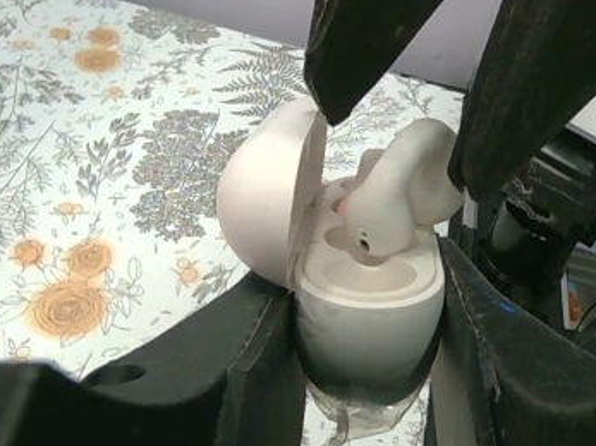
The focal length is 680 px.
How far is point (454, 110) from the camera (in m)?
0.69
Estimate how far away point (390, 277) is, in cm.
10.5
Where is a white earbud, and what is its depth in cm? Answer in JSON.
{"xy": [402, 191], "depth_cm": 11.0}
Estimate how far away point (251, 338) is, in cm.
8.7
